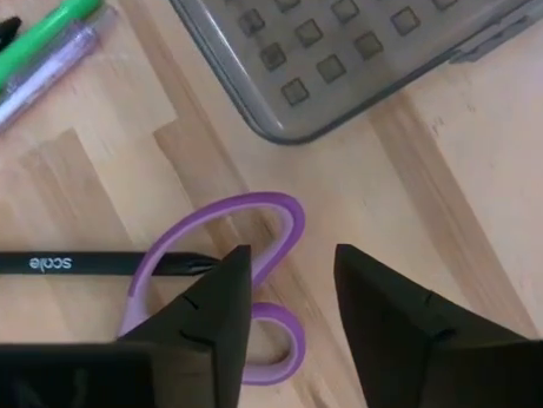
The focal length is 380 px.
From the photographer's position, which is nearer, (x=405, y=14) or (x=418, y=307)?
(x=418, y=307)

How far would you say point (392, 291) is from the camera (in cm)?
7.7

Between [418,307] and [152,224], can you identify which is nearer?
[418,307]

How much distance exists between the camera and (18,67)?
160 mm

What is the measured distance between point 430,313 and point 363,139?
3.97 inches

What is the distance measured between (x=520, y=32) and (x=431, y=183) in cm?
6.8

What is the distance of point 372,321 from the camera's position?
82 millimetres

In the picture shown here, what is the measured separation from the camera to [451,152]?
156 millimetres

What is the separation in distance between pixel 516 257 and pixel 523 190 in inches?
1.06

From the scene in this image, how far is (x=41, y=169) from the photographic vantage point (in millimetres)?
168

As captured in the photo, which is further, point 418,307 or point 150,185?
point 150,185

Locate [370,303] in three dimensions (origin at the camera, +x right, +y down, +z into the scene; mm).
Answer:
(21, 21, 83)

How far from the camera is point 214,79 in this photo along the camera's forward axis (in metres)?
0.162

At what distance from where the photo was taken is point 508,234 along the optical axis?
15.5 centimetres

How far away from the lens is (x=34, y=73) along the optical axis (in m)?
0.161

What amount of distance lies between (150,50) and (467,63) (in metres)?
0.131

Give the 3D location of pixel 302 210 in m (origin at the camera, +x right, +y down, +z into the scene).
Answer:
(0.012, 0.003, 0.159)

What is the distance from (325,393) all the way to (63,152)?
0.153m

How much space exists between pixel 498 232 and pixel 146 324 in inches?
5.70

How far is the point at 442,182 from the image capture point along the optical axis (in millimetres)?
156

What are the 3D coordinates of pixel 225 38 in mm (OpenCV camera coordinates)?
(-19, -70, 161)
